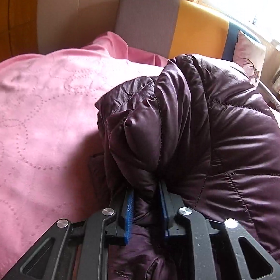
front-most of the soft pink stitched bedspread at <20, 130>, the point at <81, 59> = the soft pink stitched bedspread at <20, 130>
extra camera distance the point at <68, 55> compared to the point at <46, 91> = 121 mm
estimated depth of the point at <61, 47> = 1029 mm
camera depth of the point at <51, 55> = 368 mm
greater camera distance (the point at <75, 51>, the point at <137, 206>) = the point at <75, 51>
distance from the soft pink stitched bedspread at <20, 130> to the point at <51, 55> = 329 mm
